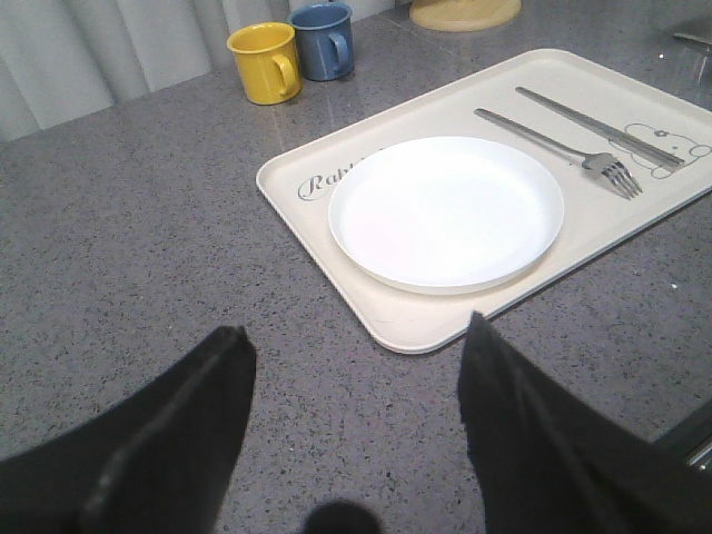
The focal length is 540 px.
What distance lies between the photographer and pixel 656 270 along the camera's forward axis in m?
0.378

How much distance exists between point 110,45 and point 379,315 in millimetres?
488

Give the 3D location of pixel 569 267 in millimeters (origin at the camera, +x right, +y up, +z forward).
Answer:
(148, -18, 383)

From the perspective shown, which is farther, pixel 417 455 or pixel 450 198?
pixel 450 198

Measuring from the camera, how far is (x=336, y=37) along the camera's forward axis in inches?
23.93

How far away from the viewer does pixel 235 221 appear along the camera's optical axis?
0.479 meters

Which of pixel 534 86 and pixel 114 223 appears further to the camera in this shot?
pixel 534 86

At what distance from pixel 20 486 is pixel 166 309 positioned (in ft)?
1.196

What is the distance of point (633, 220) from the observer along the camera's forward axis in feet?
1.361

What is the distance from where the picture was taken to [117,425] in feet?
0.251

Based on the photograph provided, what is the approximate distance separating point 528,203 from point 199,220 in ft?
0.926

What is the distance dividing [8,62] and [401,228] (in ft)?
1.559

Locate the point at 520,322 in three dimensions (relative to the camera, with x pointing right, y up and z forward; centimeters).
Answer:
(10.8, -5.3, 36.2)

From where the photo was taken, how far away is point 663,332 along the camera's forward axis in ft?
1.125

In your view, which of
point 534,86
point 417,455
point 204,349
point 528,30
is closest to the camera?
point 204,349

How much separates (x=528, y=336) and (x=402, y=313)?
0.084 metres

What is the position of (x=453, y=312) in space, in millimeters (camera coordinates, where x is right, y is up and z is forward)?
(66, -48, 373)

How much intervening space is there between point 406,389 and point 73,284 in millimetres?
289

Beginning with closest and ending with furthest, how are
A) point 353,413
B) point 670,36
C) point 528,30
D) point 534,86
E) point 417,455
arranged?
point 417,455
point 353,413
point 534,86
point 670,36
point 528,30

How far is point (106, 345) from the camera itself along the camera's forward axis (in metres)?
0.395

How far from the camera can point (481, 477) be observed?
10.4 centimetres

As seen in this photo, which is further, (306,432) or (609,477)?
(306,432)

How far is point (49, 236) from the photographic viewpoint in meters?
0.498
